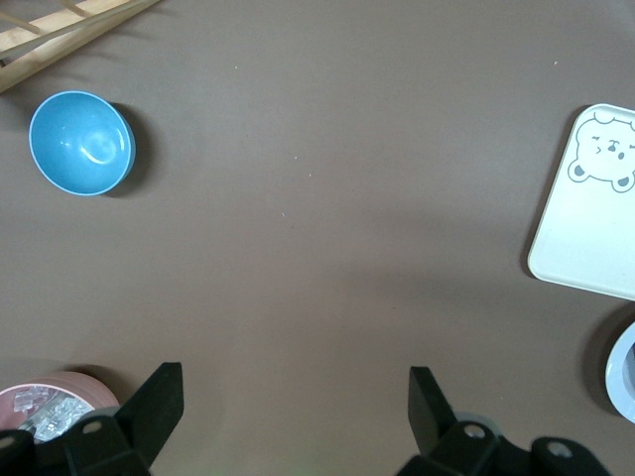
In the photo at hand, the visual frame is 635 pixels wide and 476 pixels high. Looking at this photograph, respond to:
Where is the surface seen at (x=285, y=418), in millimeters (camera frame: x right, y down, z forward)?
(-60, 298, 645)

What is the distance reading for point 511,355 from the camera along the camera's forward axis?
0.626 m

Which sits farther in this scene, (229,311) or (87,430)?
(229,311)

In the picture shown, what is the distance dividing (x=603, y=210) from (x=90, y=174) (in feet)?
2.499

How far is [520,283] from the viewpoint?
60.2 centimetres

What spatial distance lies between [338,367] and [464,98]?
454mm

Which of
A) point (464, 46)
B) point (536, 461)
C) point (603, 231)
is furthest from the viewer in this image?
point (603, 231)

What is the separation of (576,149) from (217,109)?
1.727 feet

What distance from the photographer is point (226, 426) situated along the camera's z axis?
2.126 feet

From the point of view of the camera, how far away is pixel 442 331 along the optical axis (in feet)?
2.023

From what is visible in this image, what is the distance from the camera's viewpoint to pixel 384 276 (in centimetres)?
59.8

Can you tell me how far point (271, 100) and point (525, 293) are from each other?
0.488 metres

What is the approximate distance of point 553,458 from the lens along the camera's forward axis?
3.64 inches

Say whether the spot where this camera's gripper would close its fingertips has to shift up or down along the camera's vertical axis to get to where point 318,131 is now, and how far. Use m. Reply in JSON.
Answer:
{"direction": "up", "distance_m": 0.222}

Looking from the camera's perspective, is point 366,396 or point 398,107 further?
point 366,396

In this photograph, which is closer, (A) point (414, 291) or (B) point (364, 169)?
(B) point (364, 169)

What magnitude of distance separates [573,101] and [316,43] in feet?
1.244

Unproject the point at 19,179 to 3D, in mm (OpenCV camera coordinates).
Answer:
(-448, -93, 566)

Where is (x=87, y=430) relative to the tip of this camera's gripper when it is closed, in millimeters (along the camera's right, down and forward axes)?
(-52, -12, -62)

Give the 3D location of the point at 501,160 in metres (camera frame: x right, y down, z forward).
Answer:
(0.267, -0.121, 0.565)

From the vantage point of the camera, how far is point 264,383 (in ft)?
2.075

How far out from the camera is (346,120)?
21.75 inches

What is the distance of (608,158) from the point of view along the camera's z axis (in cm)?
56.3

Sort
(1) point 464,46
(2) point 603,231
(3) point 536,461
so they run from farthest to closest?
(2) point 603,231 → (1) point 464,46 → (3) point 536,461

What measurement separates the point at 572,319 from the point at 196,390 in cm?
62.4

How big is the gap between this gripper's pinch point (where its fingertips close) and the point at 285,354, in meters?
0.476

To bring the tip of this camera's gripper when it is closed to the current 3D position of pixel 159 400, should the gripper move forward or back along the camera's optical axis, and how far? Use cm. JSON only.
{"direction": "back", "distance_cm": 3.5}
